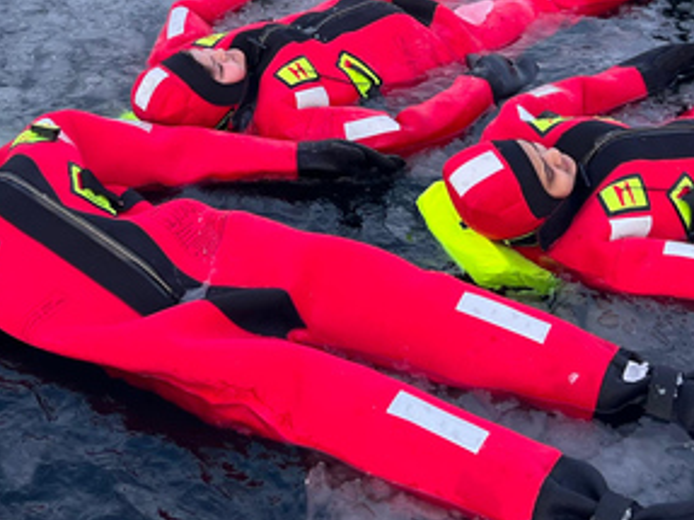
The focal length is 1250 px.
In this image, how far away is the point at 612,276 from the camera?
13.8 feet

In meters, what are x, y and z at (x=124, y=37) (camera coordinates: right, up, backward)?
(-1.06, 1.06, -5.83)

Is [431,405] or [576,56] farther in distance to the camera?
[576,56]

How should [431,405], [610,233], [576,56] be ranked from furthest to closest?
[576,56]
[610,233]
[431,405]

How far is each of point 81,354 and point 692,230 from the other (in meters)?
2.15

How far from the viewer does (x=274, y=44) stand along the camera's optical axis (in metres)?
5.11

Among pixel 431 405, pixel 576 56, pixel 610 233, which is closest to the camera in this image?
pixel 431 405

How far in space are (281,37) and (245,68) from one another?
0.23 m

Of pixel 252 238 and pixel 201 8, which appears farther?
pixel 201 8

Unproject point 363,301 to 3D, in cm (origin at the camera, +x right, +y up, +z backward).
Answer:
(5, -12, -393)

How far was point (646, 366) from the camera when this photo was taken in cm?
370

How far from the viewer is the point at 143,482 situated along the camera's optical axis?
3606 millimetres

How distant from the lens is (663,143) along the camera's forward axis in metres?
4.41

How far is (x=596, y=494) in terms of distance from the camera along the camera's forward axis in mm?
3304

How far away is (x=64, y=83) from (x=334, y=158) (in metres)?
1.52

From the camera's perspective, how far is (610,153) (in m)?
4.33

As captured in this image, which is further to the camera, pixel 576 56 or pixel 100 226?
pixel 576 56

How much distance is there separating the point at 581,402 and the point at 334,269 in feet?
2.80

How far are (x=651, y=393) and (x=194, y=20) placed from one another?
275 cm

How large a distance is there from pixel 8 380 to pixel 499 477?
161 centimetres

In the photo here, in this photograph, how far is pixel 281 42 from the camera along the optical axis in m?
5.12

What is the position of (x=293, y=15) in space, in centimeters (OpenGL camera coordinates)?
(-26, 117, -589)

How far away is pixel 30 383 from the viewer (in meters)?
3.94
